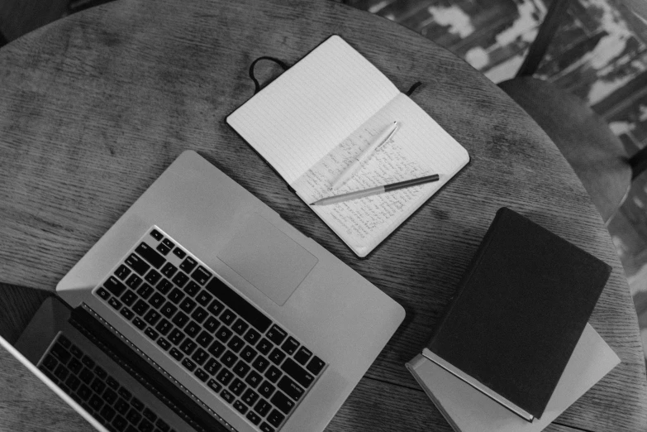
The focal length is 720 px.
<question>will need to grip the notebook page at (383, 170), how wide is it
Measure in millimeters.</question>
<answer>approx. 123 millimeters</answer>
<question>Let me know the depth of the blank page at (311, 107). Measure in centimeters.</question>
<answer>approx. 91 centimeters</answer>
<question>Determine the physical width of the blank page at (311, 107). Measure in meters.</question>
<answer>approx. 0.11 meters</answer>
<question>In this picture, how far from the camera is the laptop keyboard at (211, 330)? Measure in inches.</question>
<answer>approx. 33 inches</answer>
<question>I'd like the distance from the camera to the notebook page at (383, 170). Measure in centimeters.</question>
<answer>approx. 89 centimeters</answer>
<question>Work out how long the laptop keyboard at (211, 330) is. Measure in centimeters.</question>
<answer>approx. 26 centimeters</answer>
